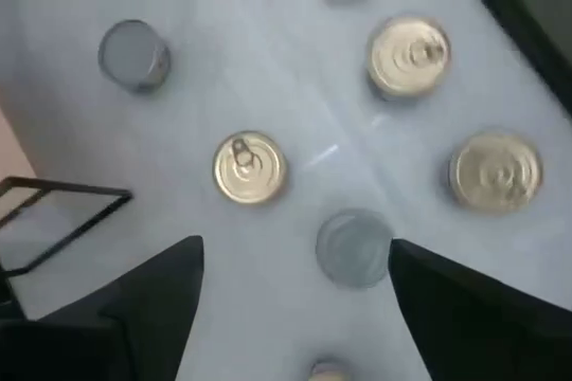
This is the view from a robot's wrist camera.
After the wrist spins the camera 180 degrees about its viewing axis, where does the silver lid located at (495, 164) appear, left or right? left
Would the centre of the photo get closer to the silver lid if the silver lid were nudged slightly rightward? no
